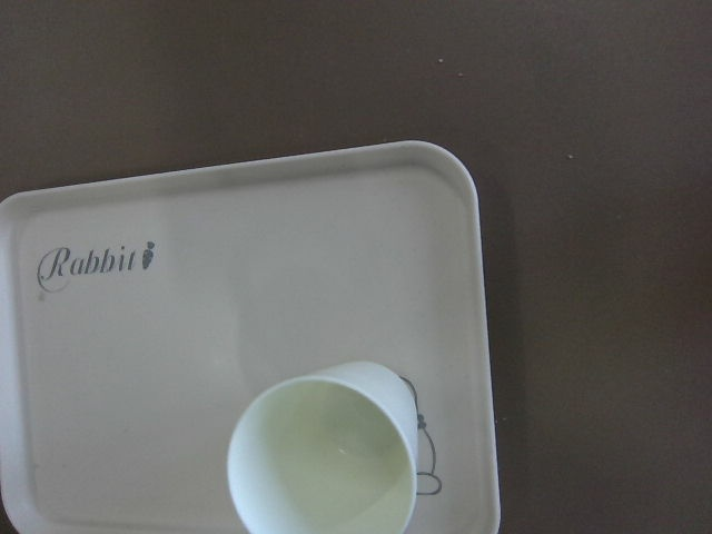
<question>Camera distance of the spot at pixel column 233, row 456?</question>
<answer>approx. 0.208m</answer>
<question>How far is the spot at pixel column 626, row 508 away from the spot at pixel column 359, row 286?</question>
<answer>approx. 0.171m</answer>
<question>Distance from camera to the spot at pixel column 112, row 117 minus distance to the spot at pixel column 425, row 55: what is it?</question>
<answer>approx. 0.046m</answer>
<question>Which is nearer to the camera, would you say: the spot at pixel column 216, row 300 or the spot at pixel column 626, row 508?</question>
<answer>the spot at pixel column 626, row 508</answer>
<question>What is the distance between the camera and the spot at pixel column 359, row 286?</question>
<answer>approx. 0.280m</answer>
<question>please estimate depth for the spot at pixel column 221, row 256</question>
<answer>approx. 0.299m</answer>
<question>Not the pixel distance, the real one: how far is the spot at pixel column 216, row 300 from the spot at pixel column 112, row 117?</question>
<answer>approx. 0.133m</answer>
